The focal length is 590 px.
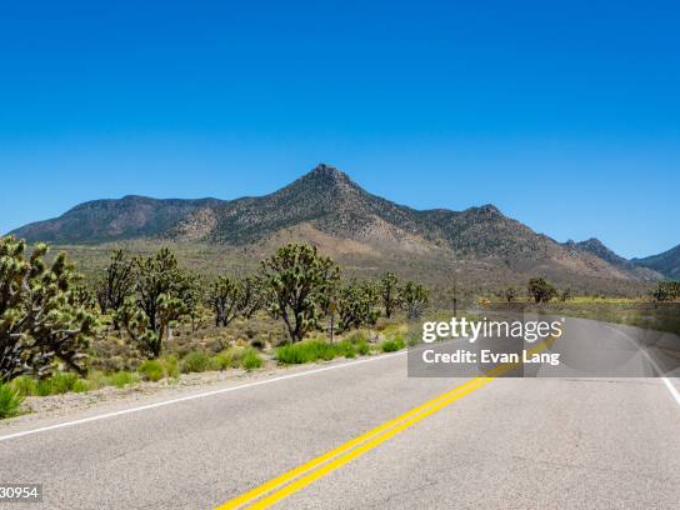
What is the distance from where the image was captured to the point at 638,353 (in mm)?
21929

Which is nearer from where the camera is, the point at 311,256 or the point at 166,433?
the point at 166,433

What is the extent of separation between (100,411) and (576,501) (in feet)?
22.8

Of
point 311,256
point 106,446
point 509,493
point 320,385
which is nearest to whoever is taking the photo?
point 509,493

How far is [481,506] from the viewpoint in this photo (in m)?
5.27

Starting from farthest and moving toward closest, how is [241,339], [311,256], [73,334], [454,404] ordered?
1. [241,339]
2. [311,256]
3. [73,334]
4. [454,404]

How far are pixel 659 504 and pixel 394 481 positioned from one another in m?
2.46

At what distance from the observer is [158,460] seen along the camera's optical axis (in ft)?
20.9

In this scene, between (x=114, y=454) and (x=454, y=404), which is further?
(x=454, y=404)

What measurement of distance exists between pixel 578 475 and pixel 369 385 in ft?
22.4

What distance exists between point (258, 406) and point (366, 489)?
457 centimetres

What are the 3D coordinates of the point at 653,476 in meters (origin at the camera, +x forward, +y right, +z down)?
(6.37, 3.40, 2.41)

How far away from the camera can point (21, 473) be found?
18.9 ft

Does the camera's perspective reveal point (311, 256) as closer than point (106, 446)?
No

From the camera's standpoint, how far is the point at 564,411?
32.8ft

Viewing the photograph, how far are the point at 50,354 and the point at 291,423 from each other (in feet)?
48.1

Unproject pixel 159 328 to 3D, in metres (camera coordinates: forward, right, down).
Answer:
(32.13, -9.89, 4.01)

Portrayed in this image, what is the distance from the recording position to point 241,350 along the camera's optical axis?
20.9 m

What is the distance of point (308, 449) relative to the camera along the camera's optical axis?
7.11 meters

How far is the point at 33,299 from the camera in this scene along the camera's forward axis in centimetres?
1903

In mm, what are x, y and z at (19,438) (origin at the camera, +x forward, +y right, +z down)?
(7147, -3908, 2234)

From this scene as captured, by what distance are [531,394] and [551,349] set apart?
36.6ft

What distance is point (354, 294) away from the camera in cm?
5075
